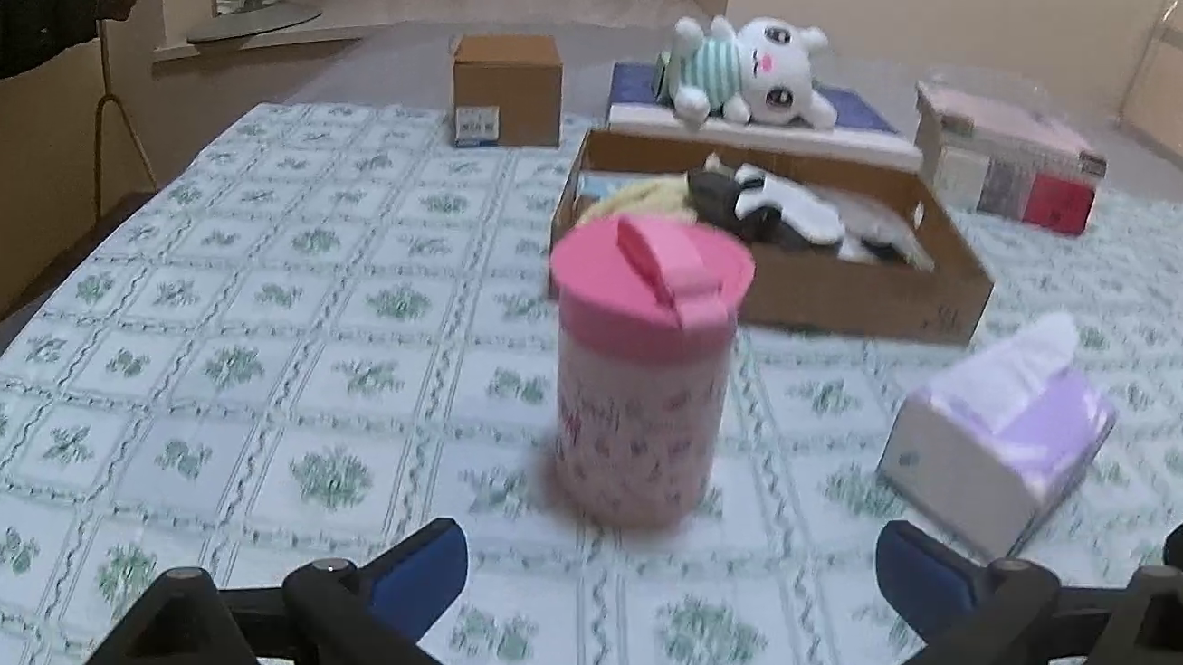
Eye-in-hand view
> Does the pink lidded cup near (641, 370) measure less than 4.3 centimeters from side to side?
no
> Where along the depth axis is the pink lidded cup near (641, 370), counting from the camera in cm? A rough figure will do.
That's 29 centimeters.
